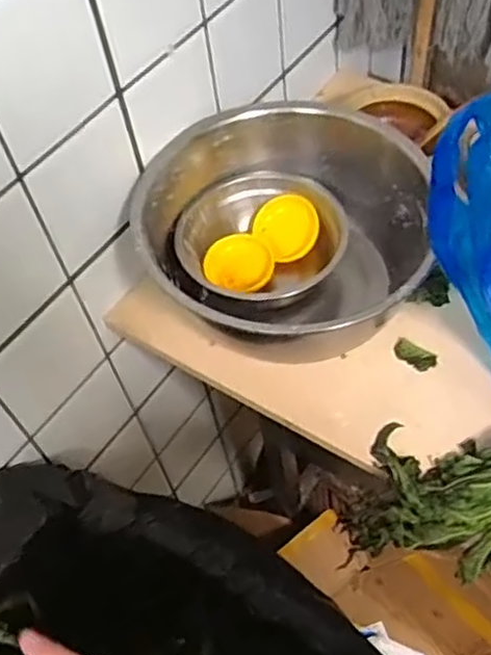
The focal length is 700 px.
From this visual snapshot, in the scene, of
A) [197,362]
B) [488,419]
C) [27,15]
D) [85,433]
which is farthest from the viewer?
[85,433]

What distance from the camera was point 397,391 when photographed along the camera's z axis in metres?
0.84

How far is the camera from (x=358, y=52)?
3.733ft

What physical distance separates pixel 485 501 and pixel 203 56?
0.61 m

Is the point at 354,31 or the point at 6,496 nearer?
the point at 6,496

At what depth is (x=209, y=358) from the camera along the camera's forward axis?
880 millimetres

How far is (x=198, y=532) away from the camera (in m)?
0.85

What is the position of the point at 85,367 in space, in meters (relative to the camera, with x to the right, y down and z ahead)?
(-0.207, 0.057, 0.945)

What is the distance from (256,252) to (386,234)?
0.17 m

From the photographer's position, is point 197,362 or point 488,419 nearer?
point 488,419

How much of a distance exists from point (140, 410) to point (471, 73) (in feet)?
2.29

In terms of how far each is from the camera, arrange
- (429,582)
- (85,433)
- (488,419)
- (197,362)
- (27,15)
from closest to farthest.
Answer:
1. (27,15)
2. (488,419)
3. (197,362)
4. (85,433)
5. (429,582)

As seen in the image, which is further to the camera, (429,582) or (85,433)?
(429,582)

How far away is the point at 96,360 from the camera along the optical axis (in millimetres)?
953

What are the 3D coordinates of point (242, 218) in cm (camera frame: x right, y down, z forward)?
(0.0, -13.8, 95.0)

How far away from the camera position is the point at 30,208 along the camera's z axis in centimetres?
75.9

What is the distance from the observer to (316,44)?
42.27 inches

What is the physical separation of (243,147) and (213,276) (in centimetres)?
16.3

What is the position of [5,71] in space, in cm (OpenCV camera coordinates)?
(-20.9, -22.2, 68.9)

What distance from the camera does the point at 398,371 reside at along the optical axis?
2.780ft

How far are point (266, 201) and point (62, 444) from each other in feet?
1.41

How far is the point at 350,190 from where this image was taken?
94.1 cm

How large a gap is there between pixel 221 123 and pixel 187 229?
0.13 meters
